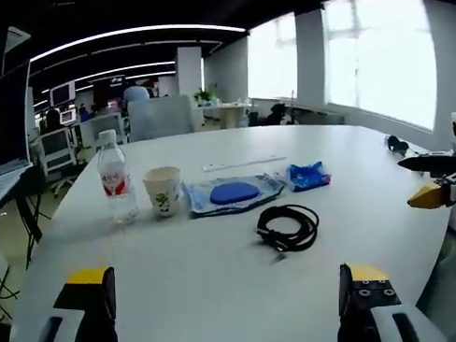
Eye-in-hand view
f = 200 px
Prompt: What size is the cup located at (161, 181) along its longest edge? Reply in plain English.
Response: The physical length of the cup located at (161, 181) comes to roughly 0.098 m.

